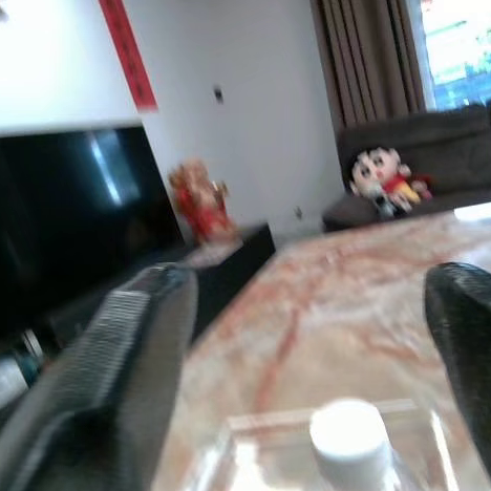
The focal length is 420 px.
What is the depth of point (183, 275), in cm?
9.0
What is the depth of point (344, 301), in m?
0.585
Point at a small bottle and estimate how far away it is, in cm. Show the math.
Pixel: (361, 467)
Edge pixels: (324, 481), (389, 444)
Span in pixels = √((389 − 324)² + (481 − 444)²) = 75 px
Actual span ≈ 2.7 cm
Depth = focal length × actual span / span in pixels = 420 × 2.7 / 75 = 15.1 cm
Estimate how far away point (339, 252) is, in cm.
81.7
